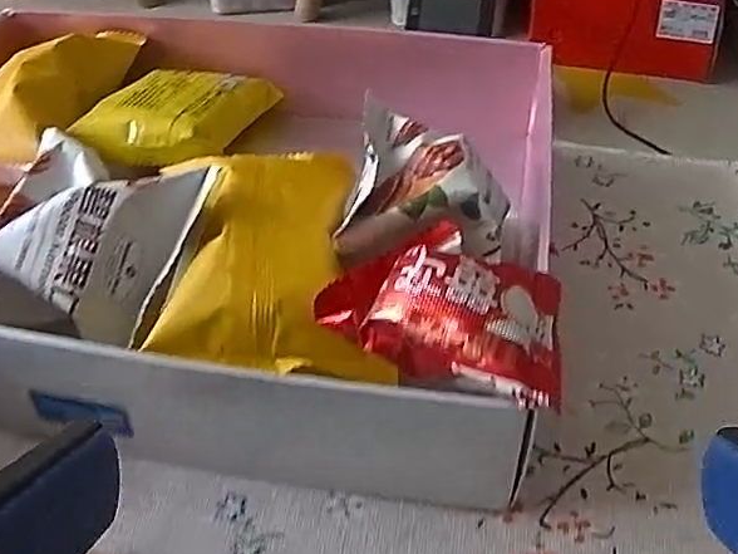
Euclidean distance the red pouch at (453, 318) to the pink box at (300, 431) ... 5.1 centimetres.
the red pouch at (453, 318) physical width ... 3.6 centimetres.
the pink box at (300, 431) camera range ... 24.0 centimetres.
